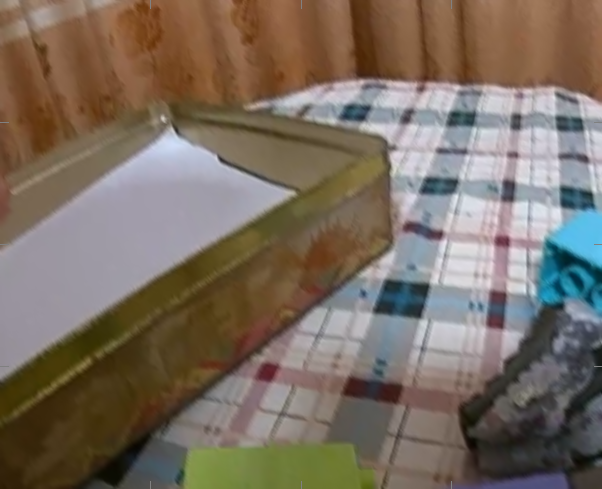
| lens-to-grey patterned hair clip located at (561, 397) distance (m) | 0.135 |
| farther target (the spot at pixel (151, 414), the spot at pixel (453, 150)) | spot at pixel (453, 150) |
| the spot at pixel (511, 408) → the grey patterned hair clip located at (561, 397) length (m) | 0.015 |
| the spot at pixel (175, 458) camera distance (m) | 0.175 |
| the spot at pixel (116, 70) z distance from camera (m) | 0.745 |
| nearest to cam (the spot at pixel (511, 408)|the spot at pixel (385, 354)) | spot at pixel (511, 408) |
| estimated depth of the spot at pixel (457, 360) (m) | 0.195 |
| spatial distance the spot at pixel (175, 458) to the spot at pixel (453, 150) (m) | 0.266 |
